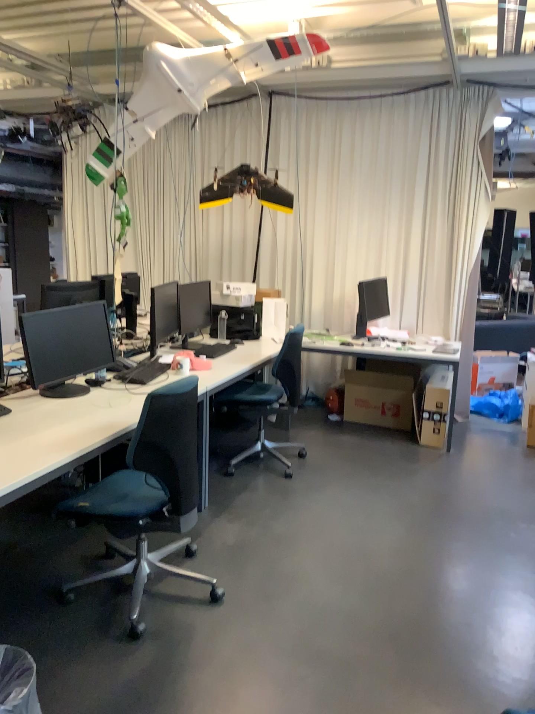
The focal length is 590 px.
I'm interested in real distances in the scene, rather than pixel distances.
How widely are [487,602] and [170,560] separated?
1436 mm

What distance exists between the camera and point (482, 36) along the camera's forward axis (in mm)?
4191

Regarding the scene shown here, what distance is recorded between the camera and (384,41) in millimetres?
4359

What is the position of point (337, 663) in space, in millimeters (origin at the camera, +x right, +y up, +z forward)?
(252, -1137, 2186)

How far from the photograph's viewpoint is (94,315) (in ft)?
10.2

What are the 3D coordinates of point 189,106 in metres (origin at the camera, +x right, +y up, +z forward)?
(-0.54, 1.68, 4.01)

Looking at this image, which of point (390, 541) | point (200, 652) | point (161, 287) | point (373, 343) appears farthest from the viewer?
point (373, 343)

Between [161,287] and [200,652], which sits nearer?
[200,652]

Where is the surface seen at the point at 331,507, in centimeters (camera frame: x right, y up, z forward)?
(37, -89, 348)

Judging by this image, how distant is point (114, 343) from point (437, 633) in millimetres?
2283

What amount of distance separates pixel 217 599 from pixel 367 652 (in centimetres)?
66

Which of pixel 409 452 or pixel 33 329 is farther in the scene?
pixel 409 452

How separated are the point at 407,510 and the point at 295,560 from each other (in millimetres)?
901

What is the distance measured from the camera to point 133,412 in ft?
8.92

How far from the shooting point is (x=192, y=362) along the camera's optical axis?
374cm

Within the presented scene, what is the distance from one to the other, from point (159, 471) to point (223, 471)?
154cm

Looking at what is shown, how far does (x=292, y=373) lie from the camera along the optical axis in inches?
172

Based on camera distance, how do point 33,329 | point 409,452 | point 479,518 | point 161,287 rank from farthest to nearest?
point 409,452 → point 161,287 → point 479,518 → point 33,329

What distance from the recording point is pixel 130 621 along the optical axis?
2.33 metres

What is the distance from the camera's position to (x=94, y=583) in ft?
8.61

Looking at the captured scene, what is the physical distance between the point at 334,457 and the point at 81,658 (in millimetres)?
2451

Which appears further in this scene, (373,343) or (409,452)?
(373,343)

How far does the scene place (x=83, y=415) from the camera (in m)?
2.67
